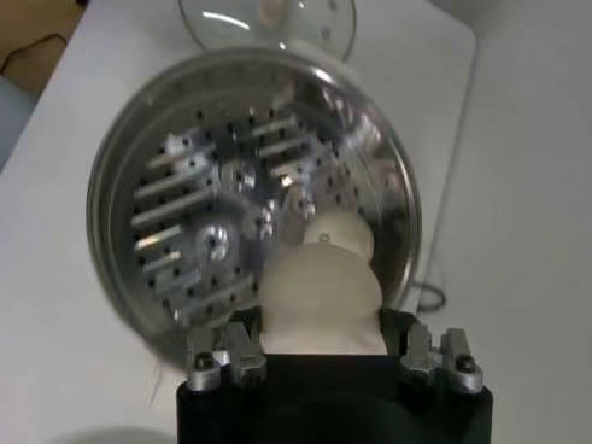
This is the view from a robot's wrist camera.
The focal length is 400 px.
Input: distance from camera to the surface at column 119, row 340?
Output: 48.7 centimetres
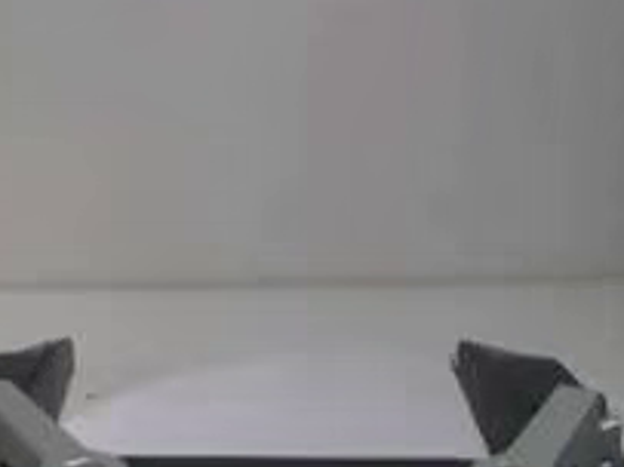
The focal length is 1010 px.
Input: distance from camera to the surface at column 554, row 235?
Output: 68.3 centimetres
